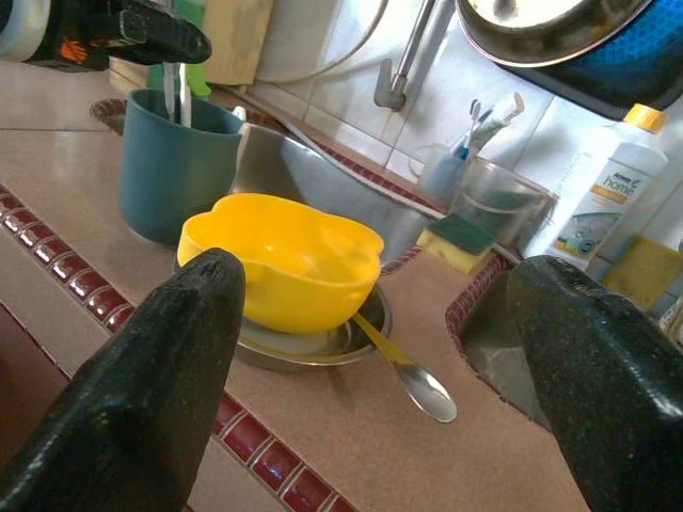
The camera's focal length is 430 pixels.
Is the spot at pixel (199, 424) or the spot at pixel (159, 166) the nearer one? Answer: spot at pixel (199, 424)
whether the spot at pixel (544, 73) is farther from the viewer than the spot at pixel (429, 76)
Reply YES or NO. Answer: NO.
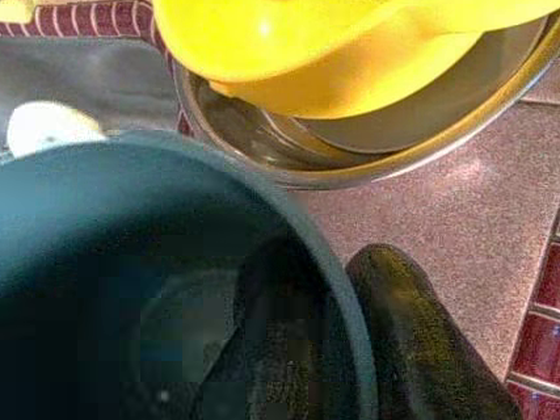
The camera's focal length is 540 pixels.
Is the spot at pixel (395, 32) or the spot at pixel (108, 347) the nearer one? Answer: spot at pixel (395, 32)
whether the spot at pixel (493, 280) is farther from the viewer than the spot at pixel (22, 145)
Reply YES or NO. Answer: YES.
